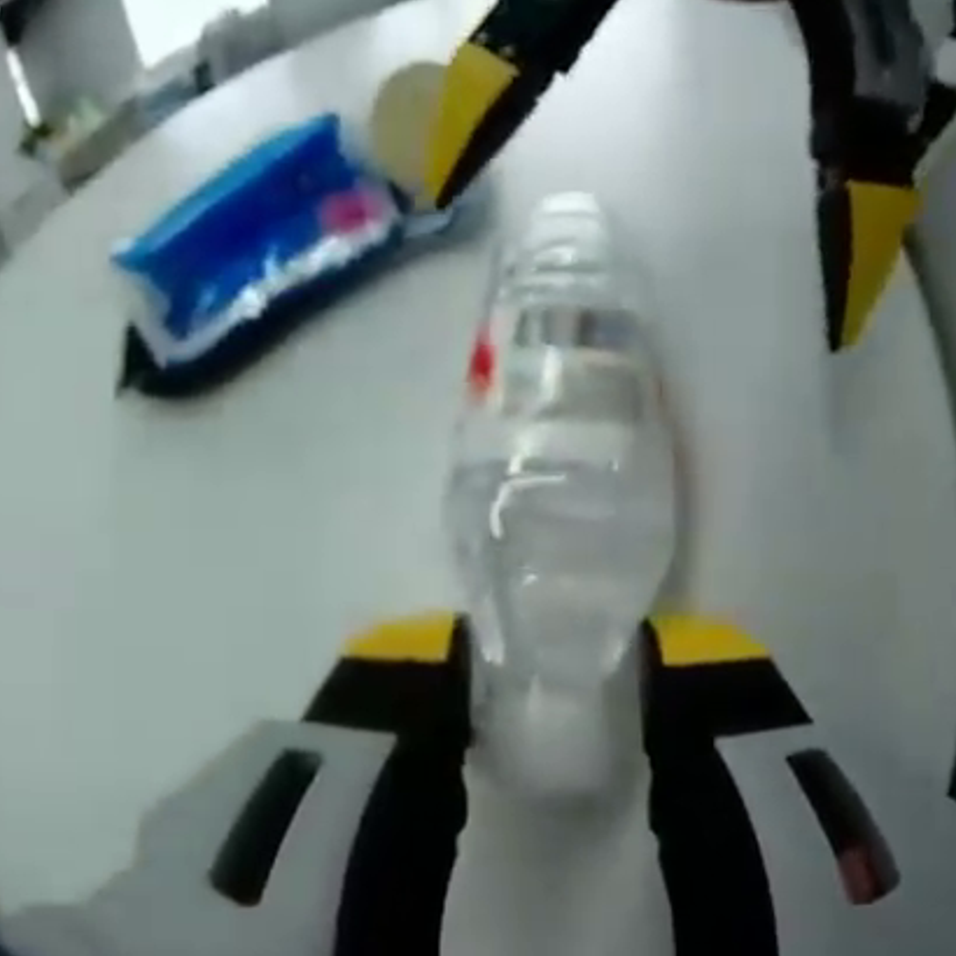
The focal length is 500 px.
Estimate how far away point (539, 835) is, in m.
0.094
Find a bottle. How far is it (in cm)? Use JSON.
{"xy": [560, 507], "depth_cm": 10.4}
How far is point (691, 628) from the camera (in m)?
0.095
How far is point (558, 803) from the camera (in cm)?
10.0
